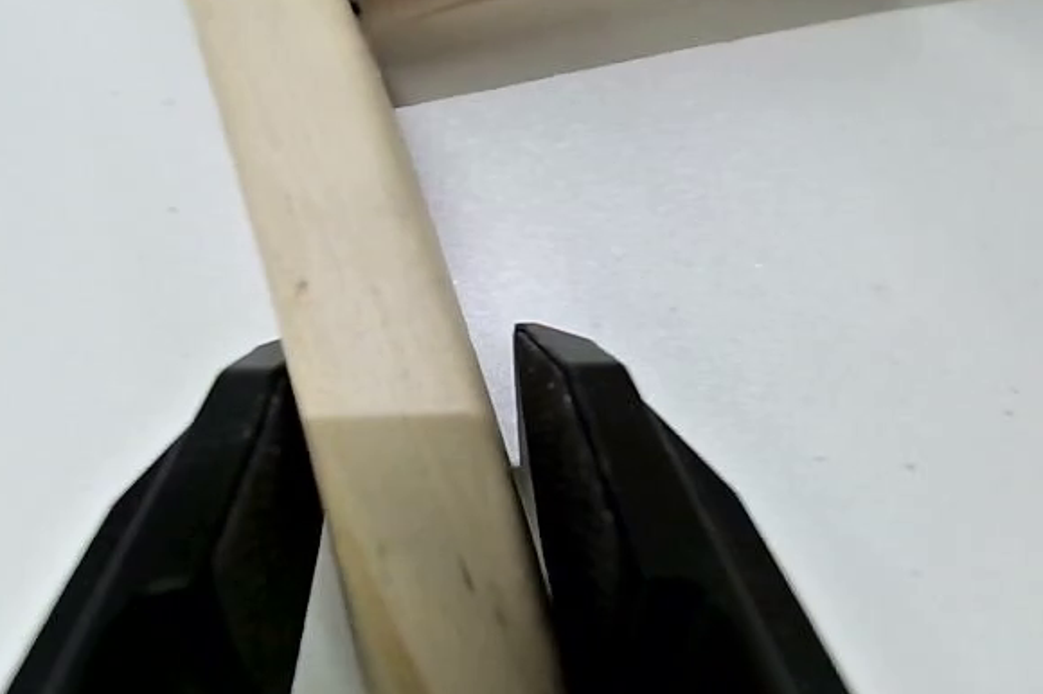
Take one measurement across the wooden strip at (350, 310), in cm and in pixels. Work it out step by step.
True size ≈ 2.4 cm
Edges: (283, 328), (450, 284)
Apparent size = sqrt((450 - 283)^2 + (328 - 284)^2) = 173 px
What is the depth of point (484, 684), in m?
0.062
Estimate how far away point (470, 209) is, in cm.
11.3
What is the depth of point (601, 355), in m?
0.077
